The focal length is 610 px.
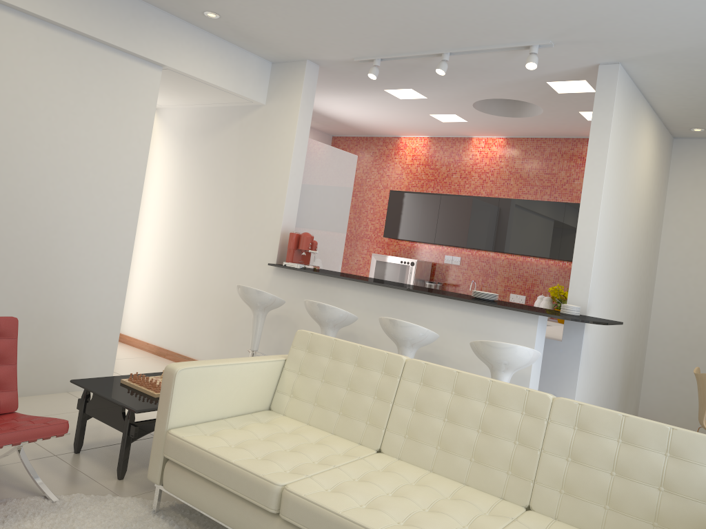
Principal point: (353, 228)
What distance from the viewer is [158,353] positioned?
6.64 meters

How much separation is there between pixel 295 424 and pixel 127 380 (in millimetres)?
1173

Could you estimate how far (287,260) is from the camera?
221 inches

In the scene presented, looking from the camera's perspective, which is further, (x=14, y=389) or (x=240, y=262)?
(x=240, y=262)

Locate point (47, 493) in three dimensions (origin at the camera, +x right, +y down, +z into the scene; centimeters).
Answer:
(-151, 131, 302)

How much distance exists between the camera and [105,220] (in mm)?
4957

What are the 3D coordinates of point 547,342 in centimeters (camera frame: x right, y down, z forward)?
(154, 90, 482)

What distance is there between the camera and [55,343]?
4.72 m

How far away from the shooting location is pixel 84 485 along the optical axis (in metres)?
3.23

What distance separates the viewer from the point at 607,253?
4.99 metres

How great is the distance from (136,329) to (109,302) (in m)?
2.01

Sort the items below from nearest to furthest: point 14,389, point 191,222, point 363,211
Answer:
point 14,389 → point 191,222 → point 363,211

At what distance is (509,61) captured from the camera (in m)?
5.09

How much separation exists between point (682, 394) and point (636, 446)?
4586mm

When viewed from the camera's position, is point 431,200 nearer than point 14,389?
No

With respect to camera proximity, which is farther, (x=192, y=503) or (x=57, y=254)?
(x=57, y=254)

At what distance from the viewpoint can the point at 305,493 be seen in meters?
2.47

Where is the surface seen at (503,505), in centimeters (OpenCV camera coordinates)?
(65, 120, 263)

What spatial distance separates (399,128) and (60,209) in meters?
4.85

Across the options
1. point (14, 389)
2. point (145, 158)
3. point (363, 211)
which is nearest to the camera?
point (14, 389)

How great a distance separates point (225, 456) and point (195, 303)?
380cm

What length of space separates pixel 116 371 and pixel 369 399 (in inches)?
134

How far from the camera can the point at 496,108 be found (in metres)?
6.92
